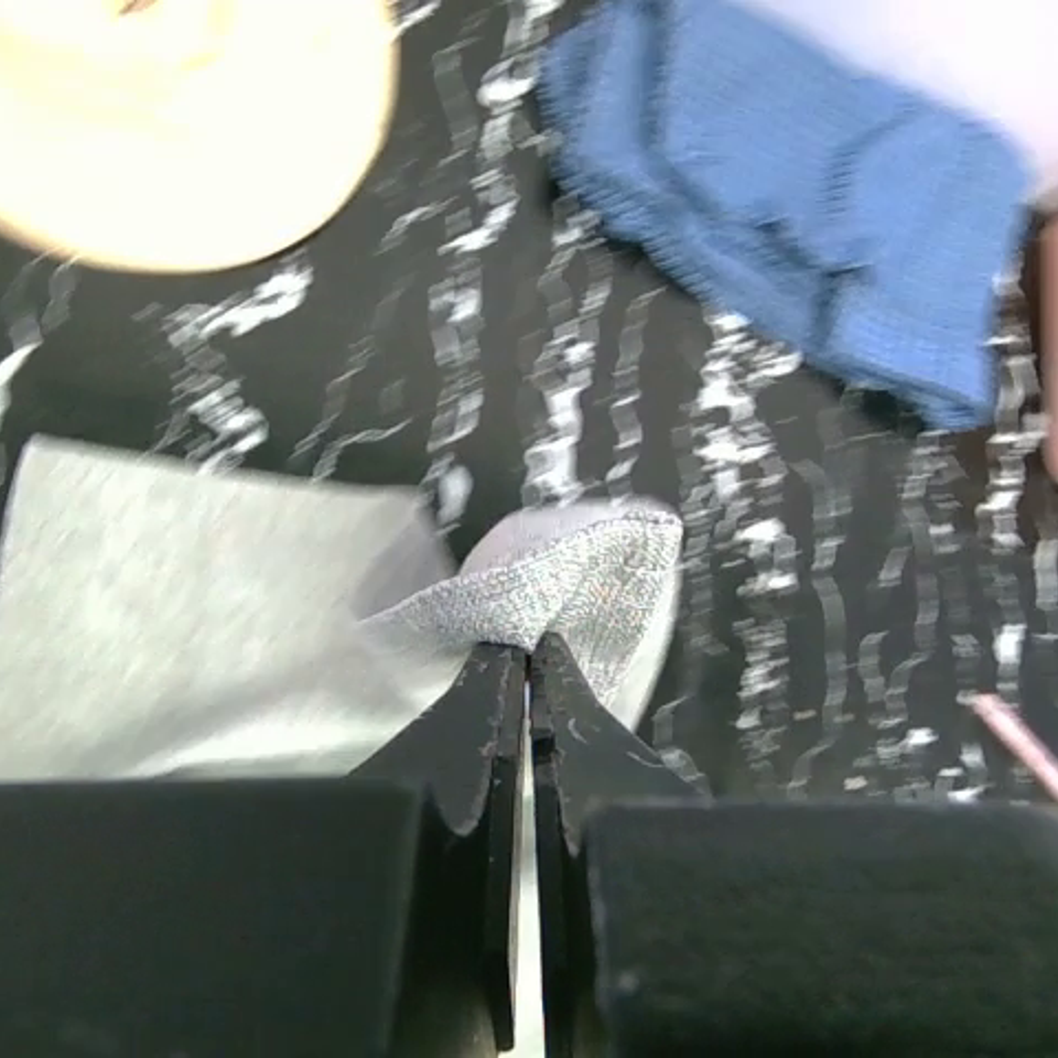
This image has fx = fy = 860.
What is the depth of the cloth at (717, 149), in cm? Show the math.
Physical size ≈ 31.4 cm
Opposite edges: (545, 60), (993, 293)
Apparent size = √((993 − 545)² + (293 − 60)²) = 505 px
Depth = focal length × physical size ÷ apparent size = 860 × 31.4 ÷ 505 = 53.5 cm
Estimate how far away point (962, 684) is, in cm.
51.8
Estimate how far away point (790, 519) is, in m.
0.495
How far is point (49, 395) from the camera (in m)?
0.360
